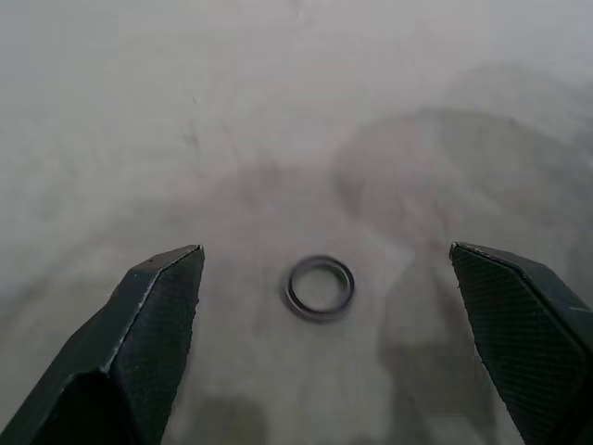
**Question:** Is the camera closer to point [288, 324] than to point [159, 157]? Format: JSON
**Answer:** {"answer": true}

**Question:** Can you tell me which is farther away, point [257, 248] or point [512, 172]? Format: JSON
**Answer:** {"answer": "point [512, 172]"}

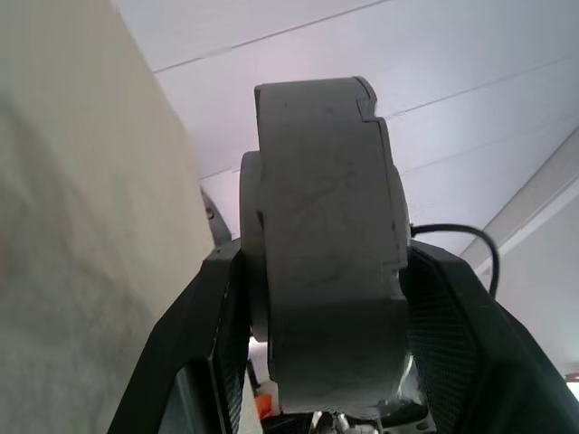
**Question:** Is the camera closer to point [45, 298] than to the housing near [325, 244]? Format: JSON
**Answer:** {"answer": false}

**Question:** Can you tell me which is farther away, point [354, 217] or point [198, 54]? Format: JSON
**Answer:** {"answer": "point [198, 54]"}

